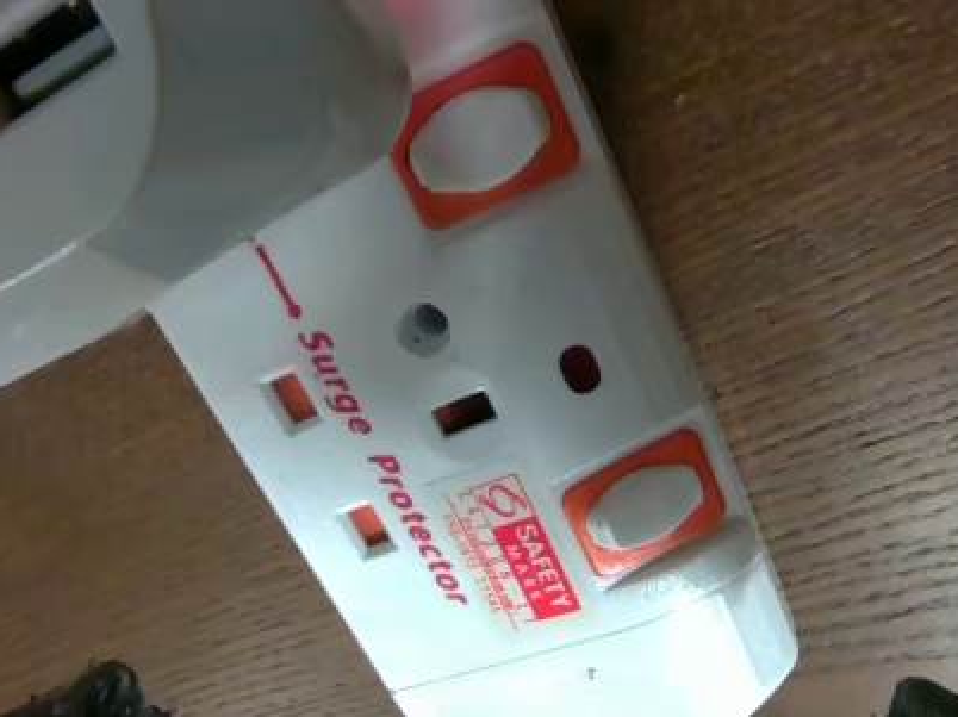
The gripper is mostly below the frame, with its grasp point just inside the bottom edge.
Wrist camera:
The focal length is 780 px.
I need the distance from the fingertips to the white adapter plug at pixel (27, 165). Roughly is fine.
Roughly 77mm.
